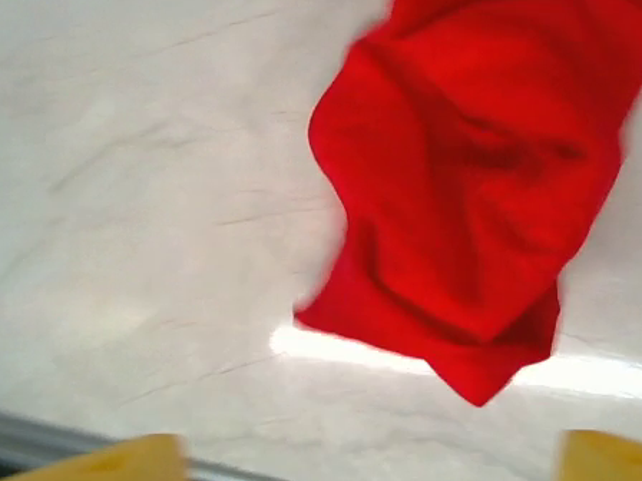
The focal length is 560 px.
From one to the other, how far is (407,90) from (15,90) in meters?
0.256

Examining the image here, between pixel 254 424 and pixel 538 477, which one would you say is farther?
pixel 254 424

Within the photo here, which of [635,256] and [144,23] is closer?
[635,256]

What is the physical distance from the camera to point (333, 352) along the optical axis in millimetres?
308

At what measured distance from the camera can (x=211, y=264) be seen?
32.9cm

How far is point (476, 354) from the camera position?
0.257 m

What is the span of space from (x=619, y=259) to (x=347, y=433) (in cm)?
17.1

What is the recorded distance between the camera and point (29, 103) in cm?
36.2

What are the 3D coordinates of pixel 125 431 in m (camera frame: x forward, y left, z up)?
(0.386, 0.131, -0.129)

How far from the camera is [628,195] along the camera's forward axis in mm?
232

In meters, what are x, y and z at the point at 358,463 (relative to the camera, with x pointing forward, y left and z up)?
(0.315, -0.022, -0.126)

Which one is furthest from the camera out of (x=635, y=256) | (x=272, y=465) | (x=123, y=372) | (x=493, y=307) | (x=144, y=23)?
(x=123, y=372)

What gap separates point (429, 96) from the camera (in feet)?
0.826

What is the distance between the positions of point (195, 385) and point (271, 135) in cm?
16.4

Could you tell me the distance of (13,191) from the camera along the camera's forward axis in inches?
15.06

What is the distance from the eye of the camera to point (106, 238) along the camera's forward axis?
0.358 metres

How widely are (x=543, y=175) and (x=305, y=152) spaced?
118mm

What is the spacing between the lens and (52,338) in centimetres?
39.7

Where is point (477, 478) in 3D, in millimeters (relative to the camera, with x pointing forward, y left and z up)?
(287, -82, -125)

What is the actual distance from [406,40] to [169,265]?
0.189 metres

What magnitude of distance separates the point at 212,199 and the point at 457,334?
15.3 cm

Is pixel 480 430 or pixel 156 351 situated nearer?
pixel 480 430

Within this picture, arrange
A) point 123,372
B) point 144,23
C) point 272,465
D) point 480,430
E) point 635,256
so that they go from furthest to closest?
point 123,372, point 272,465, point 144,23, point 480,430, point 635,256
